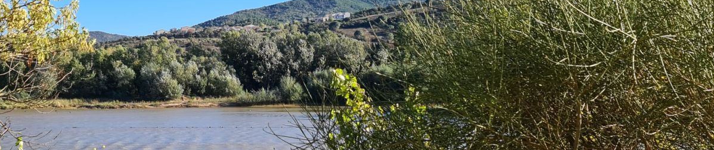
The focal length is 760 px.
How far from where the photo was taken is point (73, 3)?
4.83m

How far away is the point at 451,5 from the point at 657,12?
110cm

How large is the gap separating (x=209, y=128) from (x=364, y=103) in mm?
20638

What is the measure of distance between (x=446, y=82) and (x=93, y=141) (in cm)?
1764

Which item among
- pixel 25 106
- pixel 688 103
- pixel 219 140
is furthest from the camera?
pixel 219 140

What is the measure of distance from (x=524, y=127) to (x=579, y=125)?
1.08 feet

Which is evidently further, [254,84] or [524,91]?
[254,84]

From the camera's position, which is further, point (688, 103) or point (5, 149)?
point (5, 149)

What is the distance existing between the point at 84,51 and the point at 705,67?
413cm

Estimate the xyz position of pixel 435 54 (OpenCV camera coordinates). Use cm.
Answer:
(35, -9, 349)

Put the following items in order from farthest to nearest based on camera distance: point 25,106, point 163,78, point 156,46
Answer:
point 156,46 → point 163,78 → point 25,106

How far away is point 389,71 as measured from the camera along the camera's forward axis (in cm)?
413

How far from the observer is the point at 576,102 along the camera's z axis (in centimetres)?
269

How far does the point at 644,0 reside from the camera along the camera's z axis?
2814mm

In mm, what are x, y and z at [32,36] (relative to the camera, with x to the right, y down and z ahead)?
(-1988, -241, 4514)

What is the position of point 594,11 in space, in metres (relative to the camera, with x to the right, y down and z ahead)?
(0.82, -0.22, 2.77)

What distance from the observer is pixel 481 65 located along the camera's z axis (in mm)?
2976

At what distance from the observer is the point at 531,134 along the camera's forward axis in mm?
2834

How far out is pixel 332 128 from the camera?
4.05 metres

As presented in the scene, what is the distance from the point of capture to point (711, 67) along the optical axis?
8.60 ft

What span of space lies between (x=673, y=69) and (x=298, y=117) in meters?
22.5

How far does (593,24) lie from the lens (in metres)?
2.69
